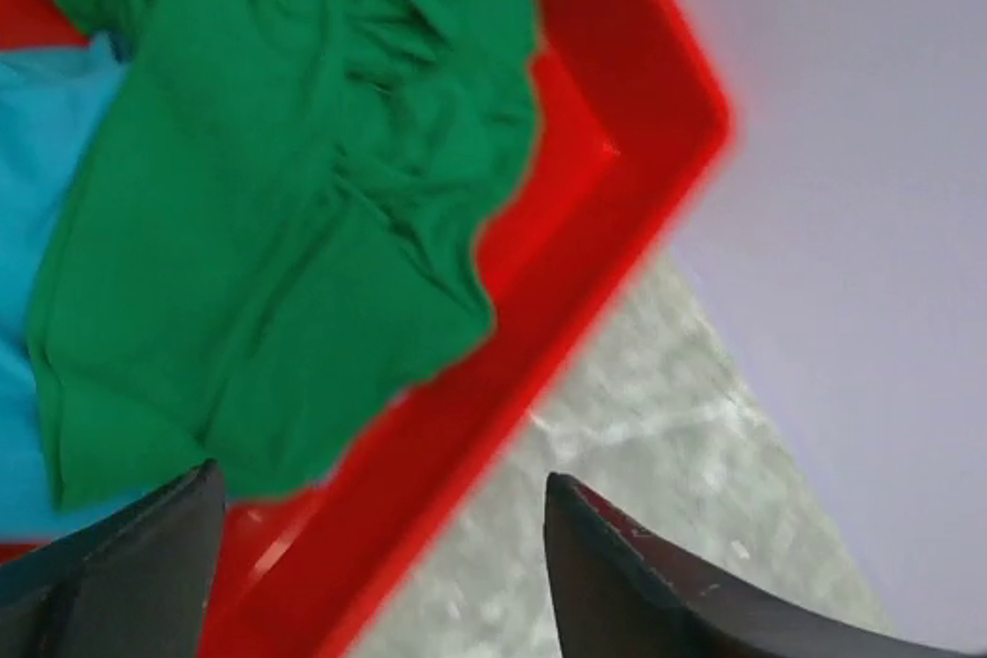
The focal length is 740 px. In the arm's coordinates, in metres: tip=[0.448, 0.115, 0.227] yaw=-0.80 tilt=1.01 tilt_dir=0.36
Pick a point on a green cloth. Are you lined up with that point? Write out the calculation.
Green cloth: pixel (259, 269)
Going straight down, the gripper lands at: (170, 443)
Gap right in the picture ~ 0.036 m
Gap up in the picture ~ 0.072 m
Picture right, in the arm's axes = (cos(yaw), sin(yaw)) = (cos(-0.80), sin(-0.80)) = (0.697, -0.717)
Picture up, in the arm's axes = (-sin(yaw), cos(yaw)) = (0.717, 0.697)
Move = gap right * picture right + gap up * picture up = 0.036 * (0.697, -0.717) + 0.072 * (0.717, 0.697) = (0.077, 0.024) m
Goal = tip + move = (0.448, 0.115) + (0.077, 0.024) = (0.525, 0.139) m
Distance to move = sqrt(0.077**2 + 0.024**2) = 0.081 m
Lined up (within 0.02 m)? 0.081 >= 0.02, so no
